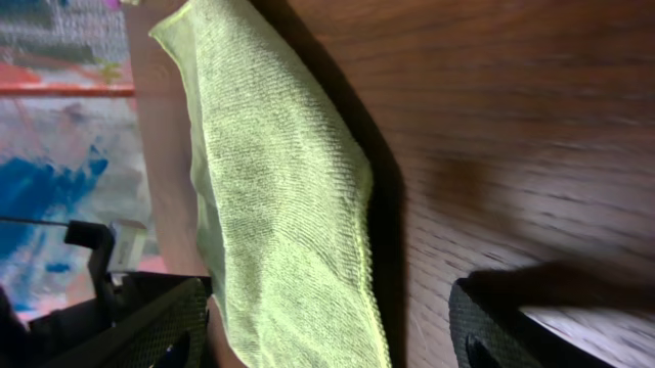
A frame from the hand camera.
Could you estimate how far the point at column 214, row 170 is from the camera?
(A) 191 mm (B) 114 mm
A
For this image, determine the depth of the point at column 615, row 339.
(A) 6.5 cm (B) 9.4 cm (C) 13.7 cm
A
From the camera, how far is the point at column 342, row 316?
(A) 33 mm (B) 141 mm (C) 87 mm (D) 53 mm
B
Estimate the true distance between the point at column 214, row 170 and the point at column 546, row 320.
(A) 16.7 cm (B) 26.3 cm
A
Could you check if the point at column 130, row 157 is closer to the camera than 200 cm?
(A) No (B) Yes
B
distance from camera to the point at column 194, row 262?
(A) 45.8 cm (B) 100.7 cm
A
